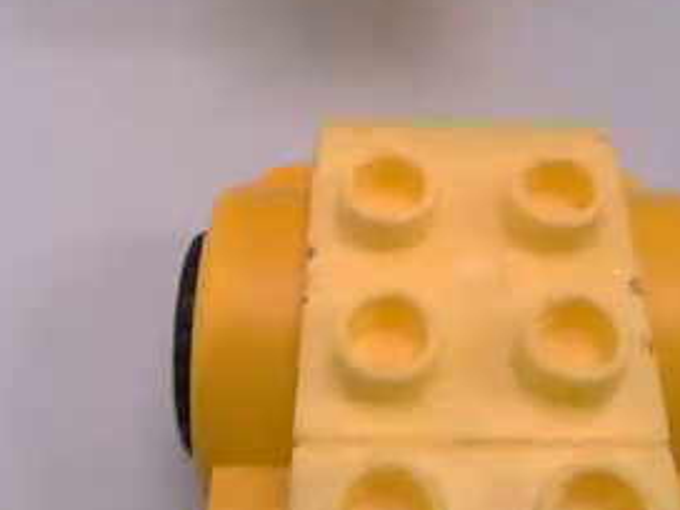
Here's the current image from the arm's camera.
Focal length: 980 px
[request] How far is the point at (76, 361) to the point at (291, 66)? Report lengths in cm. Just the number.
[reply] 6.3
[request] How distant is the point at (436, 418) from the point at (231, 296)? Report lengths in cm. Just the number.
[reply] 2.7
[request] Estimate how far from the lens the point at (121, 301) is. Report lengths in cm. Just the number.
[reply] 13.9
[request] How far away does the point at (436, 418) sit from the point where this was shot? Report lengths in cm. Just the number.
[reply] 8.4
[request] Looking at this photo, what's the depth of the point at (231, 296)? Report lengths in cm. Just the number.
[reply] 10.0
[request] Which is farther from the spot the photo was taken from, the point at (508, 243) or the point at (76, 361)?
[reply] point at (76, 361)
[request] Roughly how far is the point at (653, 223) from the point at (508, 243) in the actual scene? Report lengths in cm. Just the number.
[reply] 2.0
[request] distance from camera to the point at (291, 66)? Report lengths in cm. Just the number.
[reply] 16.7
